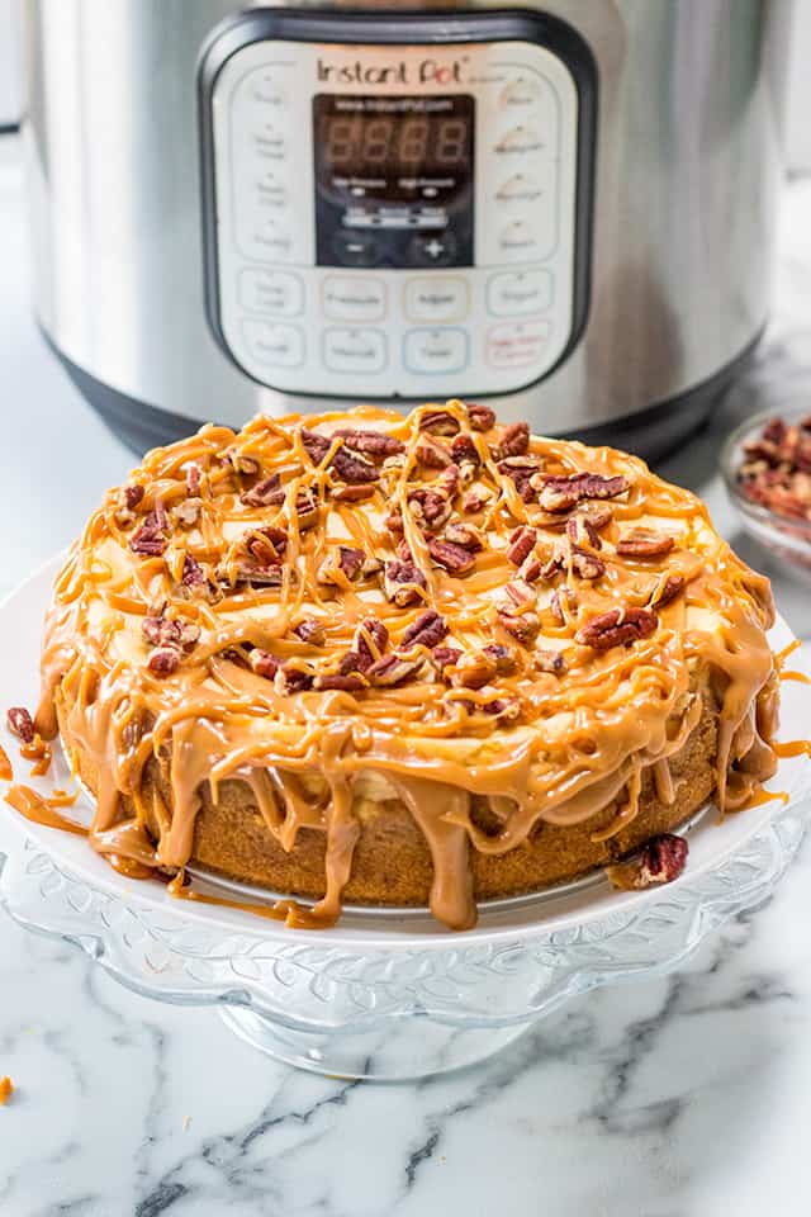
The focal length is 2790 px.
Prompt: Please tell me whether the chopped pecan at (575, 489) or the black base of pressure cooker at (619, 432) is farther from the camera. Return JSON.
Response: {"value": "black base of pressure cooker"}

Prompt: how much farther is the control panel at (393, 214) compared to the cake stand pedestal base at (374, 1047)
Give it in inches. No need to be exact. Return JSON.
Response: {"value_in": 5}

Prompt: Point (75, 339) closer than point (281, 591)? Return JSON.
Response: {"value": false}

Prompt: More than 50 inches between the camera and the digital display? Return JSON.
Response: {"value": false}

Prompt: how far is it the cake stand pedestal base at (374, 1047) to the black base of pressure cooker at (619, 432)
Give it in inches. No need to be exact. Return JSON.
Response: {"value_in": 11}

